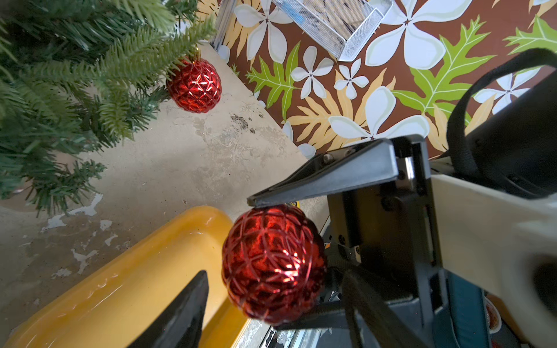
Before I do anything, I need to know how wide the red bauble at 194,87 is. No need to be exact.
0.05 m
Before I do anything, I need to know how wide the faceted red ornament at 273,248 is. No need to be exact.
0.06 m
